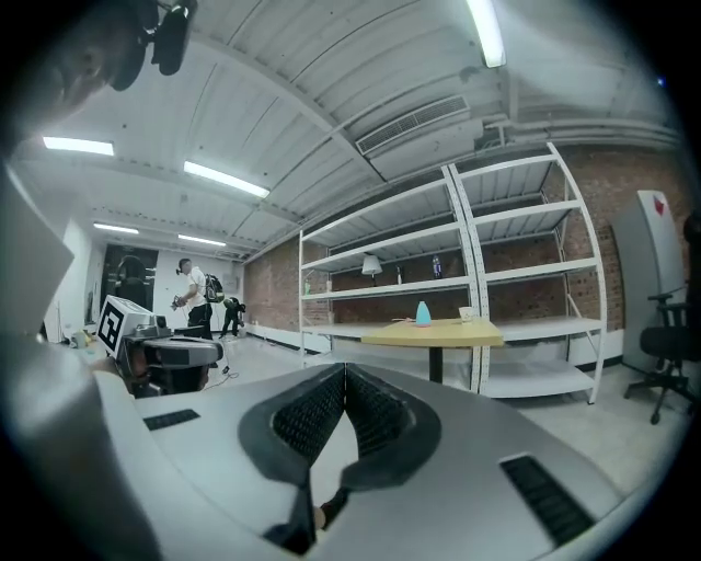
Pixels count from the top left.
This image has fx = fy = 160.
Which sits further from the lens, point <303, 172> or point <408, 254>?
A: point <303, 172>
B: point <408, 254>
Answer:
A
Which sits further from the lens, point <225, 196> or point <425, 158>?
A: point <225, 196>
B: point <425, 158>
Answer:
A
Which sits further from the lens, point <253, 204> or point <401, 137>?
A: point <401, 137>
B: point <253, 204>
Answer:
B
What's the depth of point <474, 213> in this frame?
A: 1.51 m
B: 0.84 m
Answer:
A
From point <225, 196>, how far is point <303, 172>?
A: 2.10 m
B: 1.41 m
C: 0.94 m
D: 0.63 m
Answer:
B
